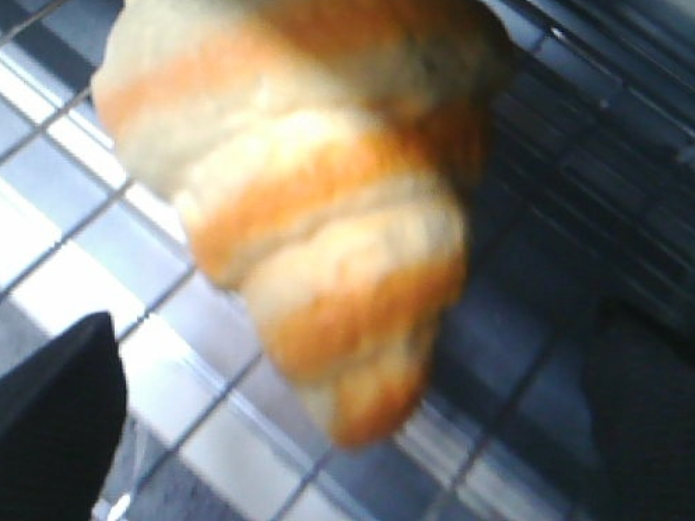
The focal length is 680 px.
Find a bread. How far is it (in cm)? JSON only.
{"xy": [299, 158], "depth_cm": 12.7}
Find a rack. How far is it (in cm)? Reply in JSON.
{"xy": [31, 199], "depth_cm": 18.4}
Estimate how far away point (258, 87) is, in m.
0.126
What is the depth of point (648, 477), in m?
0.097
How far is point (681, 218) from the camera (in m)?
0.235
